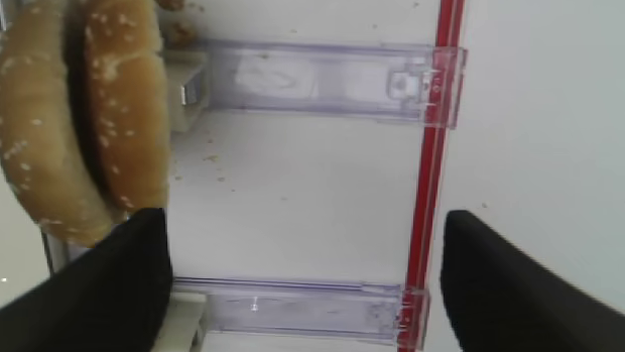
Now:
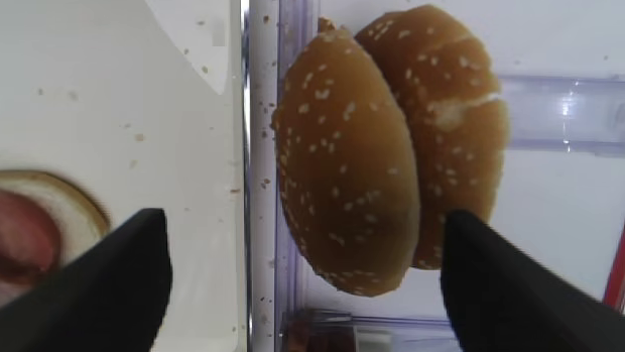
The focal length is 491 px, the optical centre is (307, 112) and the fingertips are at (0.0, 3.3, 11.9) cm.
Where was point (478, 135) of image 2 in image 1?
[131, 89]
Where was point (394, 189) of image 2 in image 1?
[41, 139]
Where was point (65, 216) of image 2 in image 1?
out of view
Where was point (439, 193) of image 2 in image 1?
[106, 144]
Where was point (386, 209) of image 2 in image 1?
[35, 158]
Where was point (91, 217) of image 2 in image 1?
out of view
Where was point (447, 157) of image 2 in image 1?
[107, 110]
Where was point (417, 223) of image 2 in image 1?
[82, 172]
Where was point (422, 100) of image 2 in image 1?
[92, 56]
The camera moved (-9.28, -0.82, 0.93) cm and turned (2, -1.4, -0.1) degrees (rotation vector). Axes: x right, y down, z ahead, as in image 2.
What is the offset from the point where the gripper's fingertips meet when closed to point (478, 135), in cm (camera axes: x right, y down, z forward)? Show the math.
In image 1: (131, 89)
Lens distortion: small
Without the rotation = (131, 89) rotated by (-2, 1.4, 0.1) degrees = (145, 106)
Shift in x = 145 − 478 = -333 px
Pixels from centre = 145 − 307 = -162 px
Depth = (focal length × move right − pixels from centre × move ahead) / shift = (491 × (-9.28) − (-162) × 0.93) / (-333) = (-4556.48 − (-150.66)) / (-333) = -4405.82 / (-333) = 13.2 cm
Right of the camera = (x − centre x) × depth / focal length = (478 − 307) × 13.2 / 491 = 4.6 cm
Down from the camera = (y − centre y) × depth / focal length = (135 − 112) × 13.2 / 491 = 0.6 cm
From the fingertips = (right, down, depth) − fingertips = (4.6, 0.6, 13.2) − (0.0, 3.3, 11.9) = (4.6, -2.7, 1.3) cm
Between the fingers? no
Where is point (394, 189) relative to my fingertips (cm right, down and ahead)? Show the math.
In image 1: (41, 139)
Lens distortion: small
Without the rotation = (41, 139) rotated by (-2, 1.4, 0.1) degrees = (56, 155)
Shift in x = 56 − 394 = -338 px
Pixels from centre = 56 − 307 = -251 px
Depth = (focal length × move right − pixels from centre × move ahead) / shift = (491 × (-9.28) − (-251) × 0.93) / (-338) = (-4556.48 − (-233.43)) / (-338) = -4323.05 / (-338) = 12.8 cm
Right of the camera = (x − centre x) × depth / focal length = (394 − 307) × 12.8 / 491 = 2.3 cm
Down from the camera = (y − centre y) × depth / focal length = (189 − 112) × 12.8 / 491 = 2.0 cm
From the fingertips = (right, down, depth) − fingertips = (2.3, 2.0, 12.8) − (0.0, 3.3, 11.9) = (2.3, -1.3, 0.9) cm
Between the fingers? maybe
